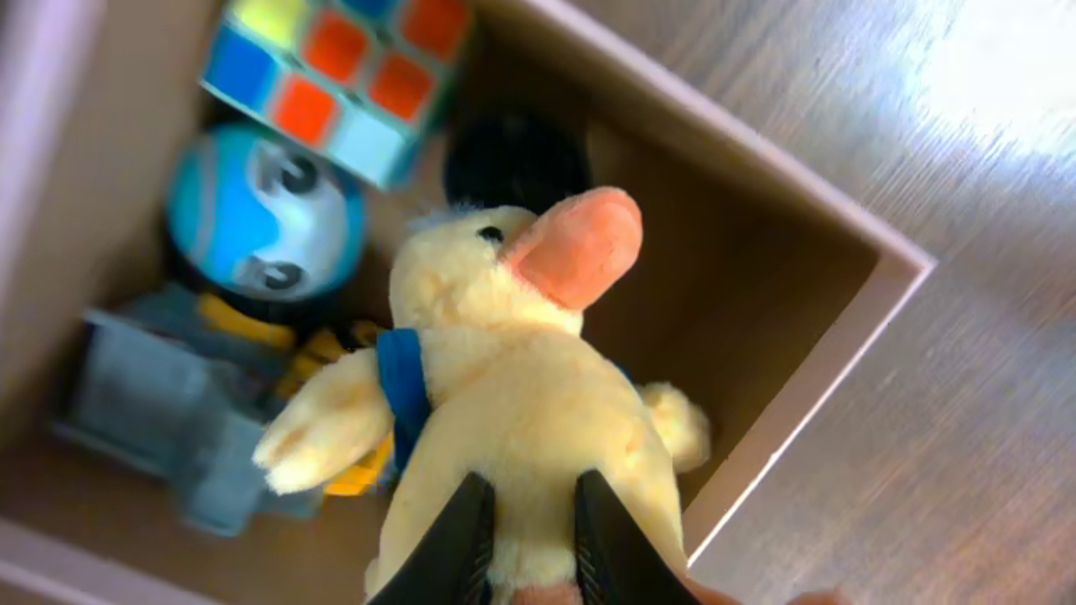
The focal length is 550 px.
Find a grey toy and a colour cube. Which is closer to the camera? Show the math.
Grey toy: pixel (174, 405), depth ≈ 16.9 cm
Colour cube: pixel (333, 68), depth ≈ 14.7 cm
Depths: 14.7 < 16.9
Closer: colour cube
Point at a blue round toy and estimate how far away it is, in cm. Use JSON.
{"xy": [266, 219], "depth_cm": 16.0}
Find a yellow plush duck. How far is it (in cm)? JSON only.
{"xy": [543, 417], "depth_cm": 9.0}
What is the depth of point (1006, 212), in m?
0.222
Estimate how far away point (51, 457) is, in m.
0.173
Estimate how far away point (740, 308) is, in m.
0.188
